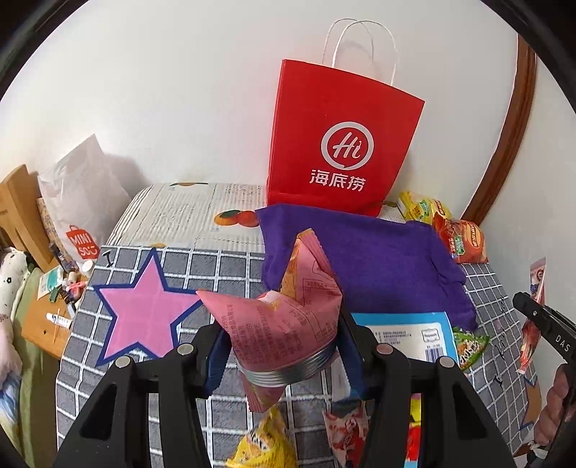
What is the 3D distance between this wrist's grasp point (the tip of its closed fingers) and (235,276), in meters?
0.18

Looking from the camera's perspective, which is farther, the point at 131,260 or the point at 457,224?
the point at 457,224

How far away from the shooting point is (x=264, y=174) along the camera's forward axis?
0.46 m

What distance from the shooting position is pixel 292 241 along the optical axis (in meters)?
0.33

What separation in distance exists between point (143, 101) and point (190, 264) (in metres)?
0.35

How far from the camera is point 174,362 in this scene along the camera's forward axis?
0.218ft

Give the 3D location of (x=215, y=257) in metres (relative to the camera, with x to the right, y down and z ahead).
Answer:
(-0.099, 0.010, 0.312)

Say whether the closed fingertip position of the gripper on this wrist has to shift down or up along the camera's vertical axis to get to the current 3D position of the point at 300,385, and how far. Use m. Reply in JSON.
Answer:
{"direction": "down", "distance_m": 0.113}

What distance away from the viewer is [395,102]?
0.24m

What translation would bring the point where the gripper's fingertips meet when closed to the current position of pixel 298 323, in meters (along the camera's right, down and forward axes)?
(0.006, -0.004, -0.041)

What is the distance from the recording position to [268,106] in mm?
354

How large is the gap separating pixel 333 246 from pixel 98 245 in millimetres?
483

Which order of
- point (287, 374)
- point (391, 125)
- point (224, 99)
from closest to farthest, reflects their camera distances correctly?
point (287, 374) < point (391, 125) < point (224, 99)

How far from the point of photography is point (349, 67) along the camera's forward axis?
0.983 ft

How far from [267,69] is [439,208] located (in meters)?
0.49

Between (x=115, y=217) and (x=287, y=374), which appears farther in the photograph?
(x=115, y=217)

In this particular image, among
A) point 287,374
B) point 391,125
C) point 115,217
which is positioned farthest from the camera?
point 115,217

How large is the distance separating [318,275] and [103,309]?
296 millimetres

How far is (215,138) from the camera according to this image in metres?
0.39

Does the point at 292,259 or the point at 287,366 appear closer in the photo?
the point at 287,366

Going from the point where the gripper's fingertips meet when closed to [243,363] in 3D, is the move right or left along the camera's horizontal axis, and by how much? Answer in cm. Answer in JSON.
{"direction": "left", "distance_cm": 1.8}

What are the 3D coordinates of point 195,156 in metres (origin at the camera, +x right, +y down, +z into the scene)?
(-0.188, -0.199, 0.411)

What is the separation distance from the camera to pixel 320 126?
0.28 m

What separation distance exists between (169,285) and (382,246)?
35.9 centimetres

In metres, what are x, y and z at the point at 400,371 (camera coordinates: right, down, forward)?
(0.041, 0.042, 0.061)

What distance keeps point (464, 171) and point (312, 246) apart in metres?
0.68

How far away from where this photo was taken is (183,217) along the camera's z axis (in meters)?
0.37
